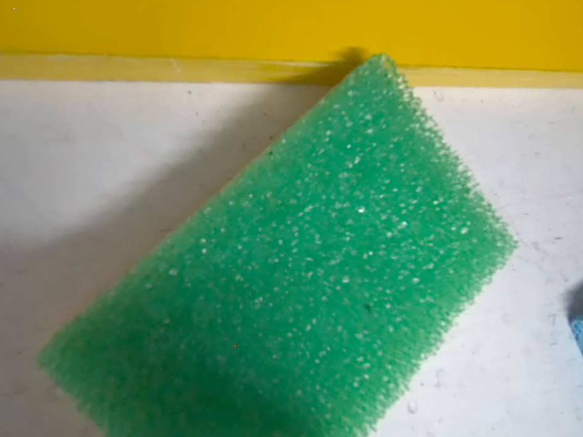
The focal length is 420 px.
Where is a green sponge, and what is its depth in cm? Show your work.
Location: (236, 366)
Opposite edges: (207, 203), (387, 406)
Size in pixels = √((387 − 207)² + (406 − 203)²) = 271 px
Real size ≈ 6.4 cm
Distance = focal length × real size ÷ size in pixels = 420 × 6.4 ÷ 271 = 9.9 cm
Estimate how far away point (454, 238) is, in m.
0.115
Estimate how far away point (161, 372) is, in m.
0.090
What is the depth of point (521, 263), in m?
0.150
